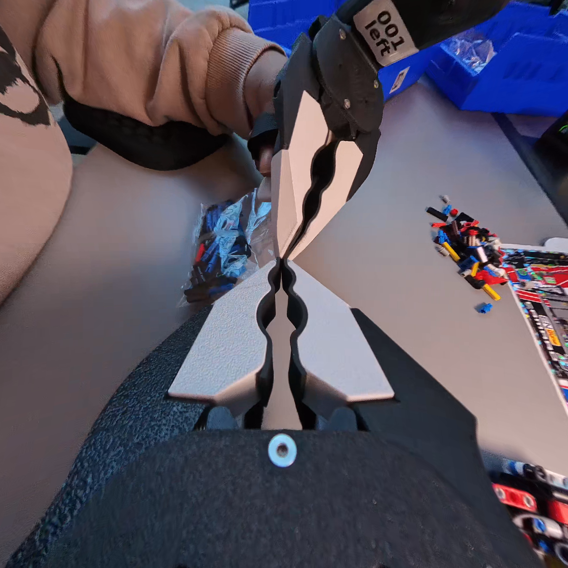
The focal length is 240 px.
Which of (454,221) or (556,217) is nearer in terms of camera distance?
(454,221)

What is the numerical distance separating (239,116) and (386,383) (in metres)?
0.26

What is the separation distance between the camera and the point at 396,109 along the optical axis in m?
0.40

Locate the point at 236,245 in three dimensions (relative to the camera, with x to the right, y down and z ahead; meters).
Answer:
(-0.035, -0.029, 0.175)

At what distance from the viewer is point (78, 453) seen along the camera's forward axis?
0.438 ft

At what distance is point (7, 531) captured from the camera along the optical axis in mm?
117

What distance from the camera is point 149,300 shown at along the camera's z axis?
18.5cm

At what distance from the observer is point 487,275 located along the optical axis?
23.7cm

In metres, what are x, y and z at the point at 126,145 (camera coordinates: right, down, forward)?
(-0.165, -0.144, 0.248)

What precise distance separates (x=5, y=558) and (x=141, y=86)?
365 millimetres

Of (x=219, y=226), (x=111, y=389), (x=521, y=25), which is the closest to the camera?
(x=111, y=389)

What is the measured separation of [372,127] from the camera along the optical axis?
0.580 ft

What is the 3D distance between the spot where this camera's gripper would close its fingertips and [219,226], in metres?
0.07

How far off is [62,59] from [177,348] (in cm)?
34.9

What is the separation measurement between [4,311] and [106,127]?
0.20 metres

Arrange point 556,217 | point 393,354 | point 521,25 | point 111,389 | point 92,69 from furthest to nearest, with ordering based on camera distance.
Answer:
point 521,25, point 556,217, point 92,69, point 111,389, point 393,354

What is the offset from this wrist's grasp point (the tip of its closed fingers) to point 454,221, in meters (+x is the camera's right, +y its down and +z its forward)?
(0.192, -0.055, 0.115)

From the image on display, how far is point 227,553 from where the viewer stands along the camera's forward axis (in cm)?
3.8

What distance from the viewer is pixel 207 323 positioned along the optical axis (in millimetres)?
86

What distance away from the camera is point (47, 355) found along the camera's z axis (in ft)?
0.52

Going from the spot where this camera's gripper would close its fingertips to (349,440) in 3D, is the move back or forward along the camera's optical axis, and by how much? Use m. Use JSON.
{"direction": "back", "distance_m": 0.102}

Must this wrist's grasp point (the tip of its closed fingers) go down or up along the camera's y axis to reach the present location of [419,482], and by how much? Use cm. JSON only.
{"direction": "down", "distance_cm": 5.2}

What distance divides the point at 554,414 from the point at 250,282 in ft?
0.84

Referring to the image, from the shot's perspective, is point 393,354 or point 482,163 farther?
point 482,163

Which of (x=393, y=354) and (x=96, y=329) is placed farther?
(x=96, y=329)

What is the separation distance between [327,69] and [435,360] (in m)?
0.22

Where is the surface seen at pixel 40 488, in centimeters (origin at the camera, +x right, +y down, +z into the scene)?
(-12.8, 10.8, 12.6)
